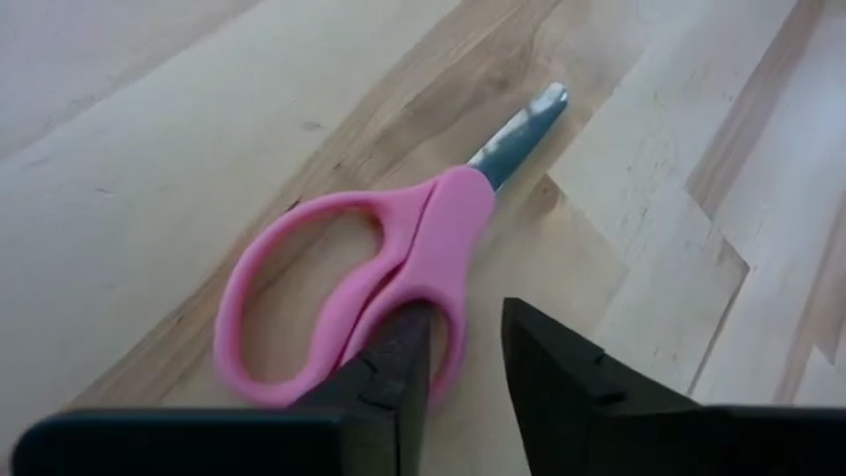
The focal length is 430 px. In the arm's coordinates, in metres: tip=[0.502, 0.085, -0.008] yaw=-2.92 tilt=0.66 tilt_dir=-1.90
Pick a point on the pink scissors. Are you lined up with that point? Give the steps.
Pink scissors: pixel (377, 286)
Spot straight below the gripper: (466, 317)
Gap right in the picture: about -0.024 m
Gap up in the picture: about 0.006 m
Picture right, in the arm's axes = (cos(yaw), sin(yaw)) = (cos(-2.92), sin(-2.92)) = (-0.976, -0.220)
Picture up, in the arm's axes = (-sin(yaw), cos(yaw)) = (0.220, -0.976)
Move = gap right * picture right + gap up * picture up = -0.024 * (-0.976, -0.220) + 0.006 * (0.220, -0.976) = (0.025, -0.001) m
New position = tip + move = (0.502, 0.085) + (0.025, -0.001) = (0.527, 0.084) m
Distance to move = sqrt(0.025^2 + (-0.001)^2) = 0.025 m
Lined up (within 0.02 m)? 0.025 >= 0.02, so no
